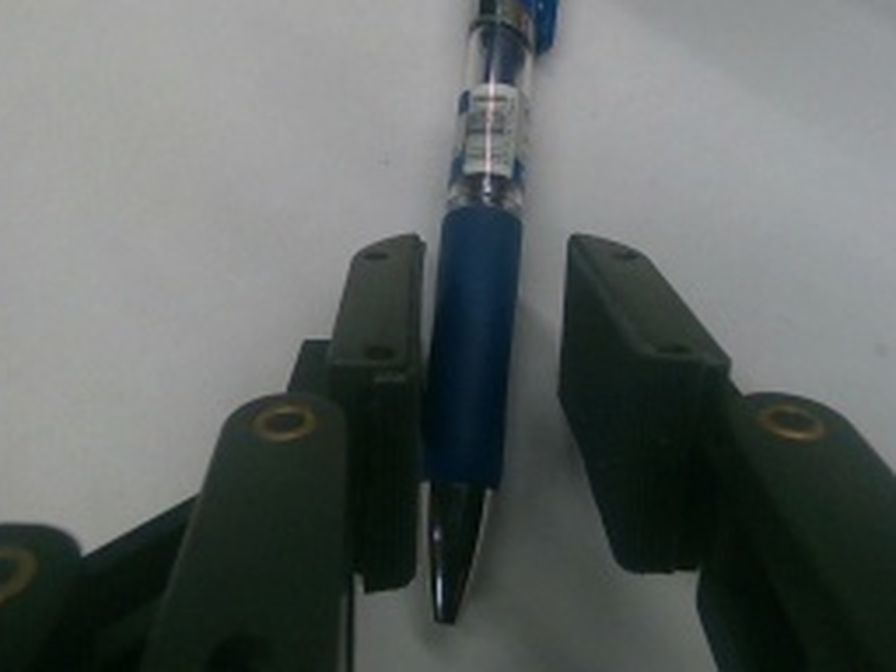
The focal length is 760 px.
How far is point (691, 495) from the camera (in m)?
0.07
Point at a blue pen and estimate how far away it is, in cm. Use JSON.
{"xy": [512, 26], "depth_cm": 12.7}
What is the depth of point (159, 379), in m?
0.11
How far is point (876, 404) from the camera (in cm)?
10.8
